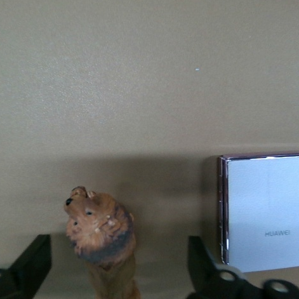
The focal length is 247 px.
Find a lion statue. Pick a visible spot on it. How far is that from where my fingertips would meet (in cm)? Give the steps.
Where the fingertips would meet: at (119, 242), depth ≈ 16.4 cm
Lion statue: at (101, 232), depth ≈ 12.1 cm
Forward = object depth - fingertip depth = 12.1 - 16.4 = -4.3 cm
Right of the fingertips ≈ -0.6 cm
Down from the fingertips ≈ -2.1 cm
Distance = √(forward² + right² + down²) = √((-4.3)² + (-0.6)² + (-2.1)²) = 4.8 cm
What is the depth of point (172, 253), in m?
0.193
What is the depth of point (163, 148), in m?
0.185
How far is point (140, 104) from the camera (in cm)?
18.1
